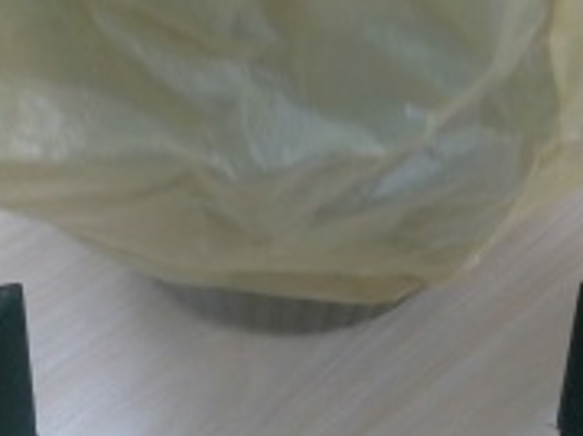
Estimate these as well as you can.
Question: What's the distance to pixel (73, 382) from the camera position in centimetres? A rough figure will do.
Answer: 29 cm

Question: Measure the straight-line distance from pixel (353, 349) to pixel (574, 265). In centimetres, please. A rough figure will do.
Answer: 11 cm

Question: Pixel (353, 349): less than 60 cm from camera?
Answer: Yes

